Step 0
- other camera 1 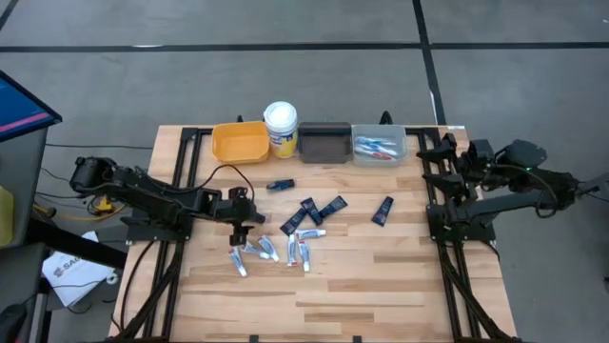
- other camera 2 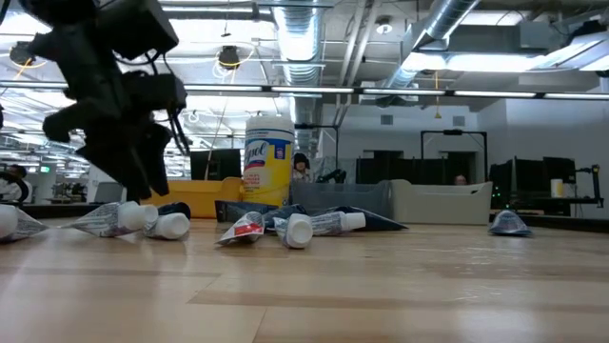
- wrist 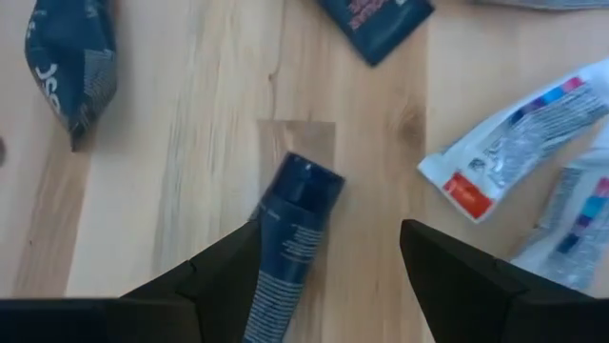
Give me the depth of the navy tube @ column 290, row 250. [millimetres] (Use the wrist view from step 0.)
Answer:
About 128 mm.
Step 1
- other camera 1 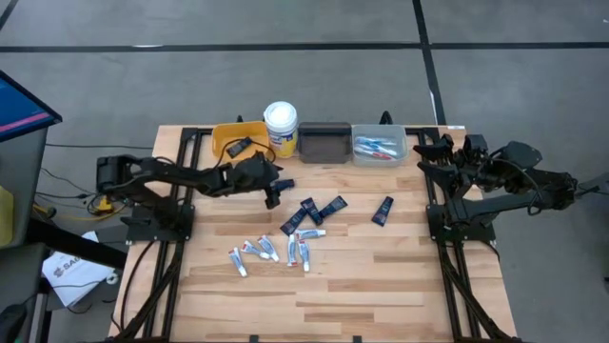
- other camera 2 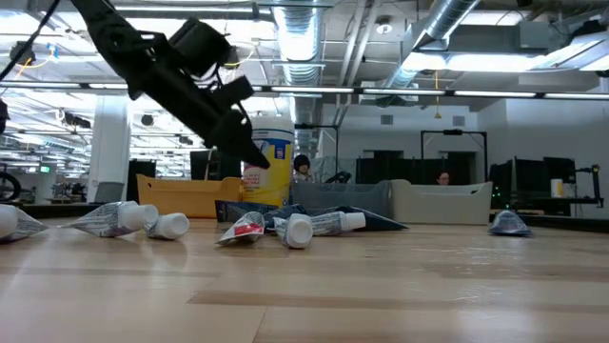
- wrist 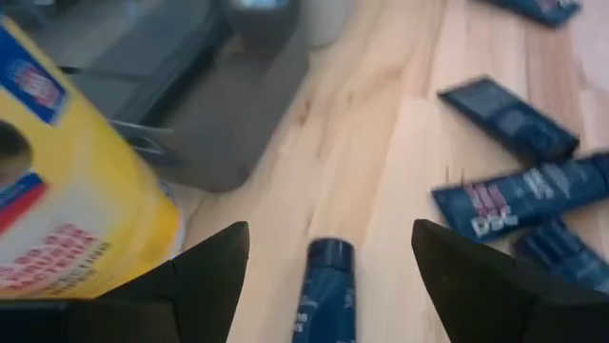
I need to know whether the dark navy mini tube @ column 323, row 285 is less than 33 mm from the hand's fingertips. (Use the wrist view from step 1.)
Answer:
No.
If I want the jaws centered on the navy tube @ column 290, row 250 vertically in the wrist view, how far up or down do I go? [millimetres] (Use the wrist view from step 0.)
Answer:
18 mm down.
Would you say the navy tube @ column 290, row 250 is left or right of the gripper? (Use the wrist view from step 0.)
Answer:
Left.
